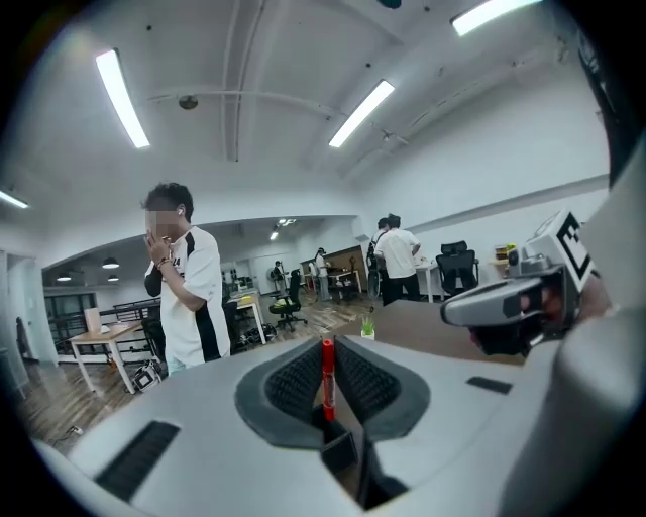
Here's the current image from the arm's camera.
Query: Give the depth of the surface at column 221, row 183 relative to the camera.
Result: roughly 7.7 feet
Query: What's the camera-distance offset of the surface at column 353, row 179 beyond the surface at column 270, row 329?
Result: roughly 3.9 feet
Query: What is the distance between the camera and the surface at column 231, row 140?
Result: roughly 6.5 feet
